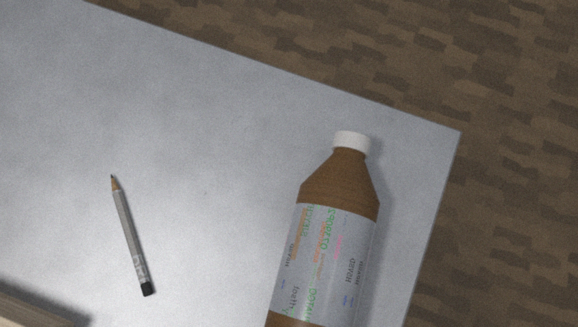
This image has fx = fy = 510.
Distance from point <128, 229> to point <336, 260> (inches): 6.9
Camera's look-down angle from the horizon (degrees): 77
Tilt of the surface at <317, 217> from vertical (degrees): 65
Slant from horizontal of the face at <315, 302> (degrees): 2
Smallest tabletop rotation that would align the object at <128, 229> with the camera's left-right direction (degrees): 69
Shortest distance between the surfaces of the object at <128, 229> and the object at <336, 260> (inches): 3.8
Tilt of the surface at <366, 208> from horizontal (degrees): 38
